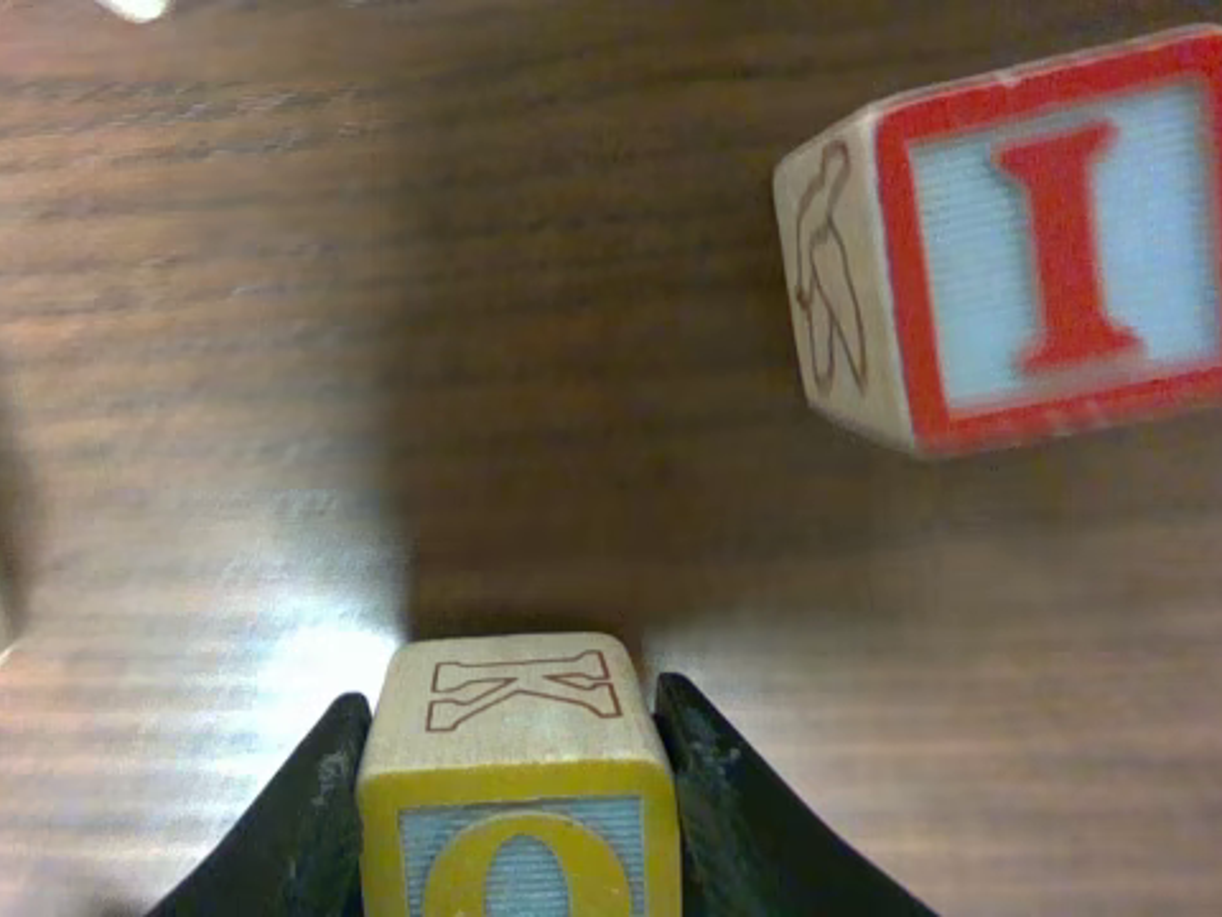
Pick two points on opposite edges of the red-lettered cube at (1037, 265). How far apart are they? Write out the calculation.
Actual size ~ 3.0 cm
Endpoints: (998, 72), (1072, 431)
Size in the image = sqrt((1072 - 998)**2 + (431 - 72)**2) = 367 px
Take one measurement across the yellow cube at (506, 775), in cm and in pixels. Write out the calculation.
Actual size ~ 2.9 cm
Endpoints: (360, 775), (670, 775)
Size in the image = 670 - 360 = 310 px
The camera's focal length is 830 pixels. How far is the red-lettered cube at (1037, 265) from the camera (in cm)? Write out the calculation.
Distance = focal length * actual size / size in the image = 830 * 3.0 / 367 = 6.8 cm
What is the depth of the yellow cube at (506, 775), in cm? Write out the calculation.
Distance = focal length * actual size / size in the image = 830 * 2.9 / 310 = 7.8 cm
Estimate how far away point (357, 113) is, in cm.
10.0
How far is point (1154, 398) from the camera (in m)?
0.069
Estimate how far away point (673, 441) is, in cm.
10.4
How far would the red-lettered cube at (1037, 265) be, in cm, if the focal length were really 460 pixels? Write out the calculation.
Distance = focal length * actual size / size in the image = 460 * 3.0 / 367 = 3.8 cm
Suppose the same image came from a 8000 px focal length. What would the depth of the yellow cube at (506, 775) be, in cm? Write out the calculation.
Distance = focal length * actual size / size in the image = 8000 * 2.9 / 310 = 74.8 cm
